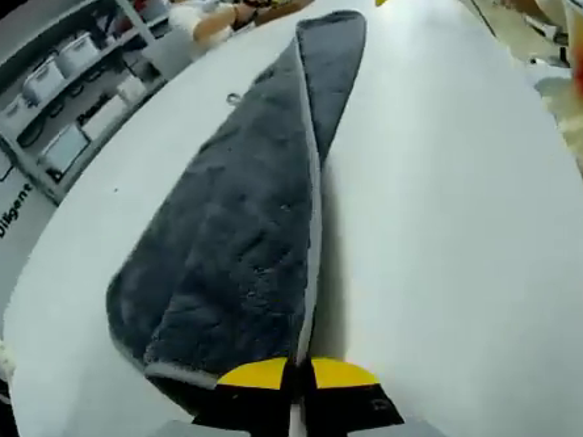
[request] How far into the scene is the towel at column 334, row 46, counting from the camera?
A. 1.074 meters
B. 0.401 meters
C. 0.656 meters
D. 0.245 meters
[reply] B
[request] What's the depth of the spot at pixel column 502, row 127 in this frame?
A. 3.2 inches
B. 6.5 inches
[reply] B
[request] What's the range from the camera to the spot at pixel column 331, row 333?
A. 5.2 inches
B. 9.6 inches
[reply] A
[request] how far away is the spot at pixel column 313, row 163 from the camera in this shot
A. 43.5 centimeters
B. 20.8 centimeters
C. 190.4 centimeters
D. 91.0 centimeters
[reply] B
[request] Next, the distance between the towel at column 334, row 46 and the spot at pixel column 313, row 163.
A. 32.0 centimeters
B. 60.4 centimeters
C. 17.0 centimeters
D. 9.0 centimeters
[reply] A
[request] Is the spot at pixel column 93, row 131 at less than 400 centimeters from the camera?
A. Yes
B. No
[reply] A
